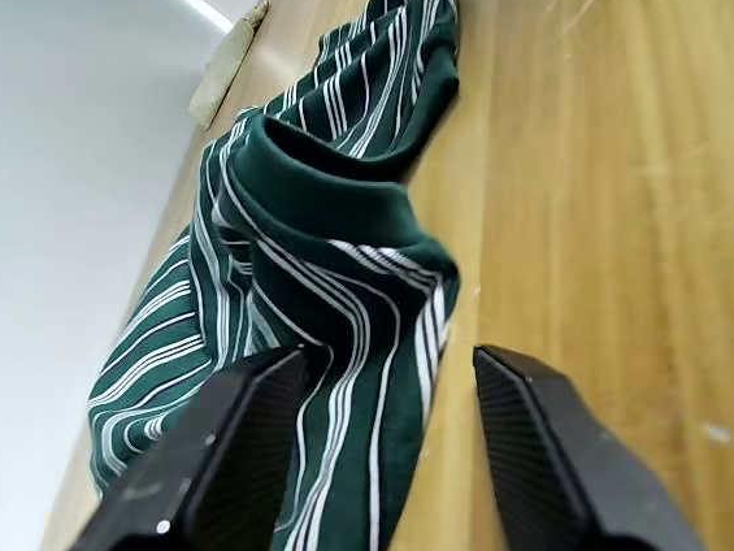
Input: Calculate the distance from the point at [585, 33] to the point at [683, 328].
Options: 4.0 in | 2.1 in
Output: 4.0 in
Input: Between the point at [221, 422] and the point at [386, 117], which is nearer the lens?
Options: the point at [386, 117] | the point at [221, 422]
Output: the point at [221, 422]
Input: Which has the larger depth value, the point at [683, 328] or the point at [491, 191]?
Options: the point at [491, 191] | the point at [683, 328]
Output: the point at [491, 191]
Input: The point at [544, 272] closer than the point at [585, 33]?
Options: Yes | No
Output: Yes
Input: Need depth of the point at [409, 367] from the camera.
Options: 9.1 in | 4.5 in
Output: 4.5 in
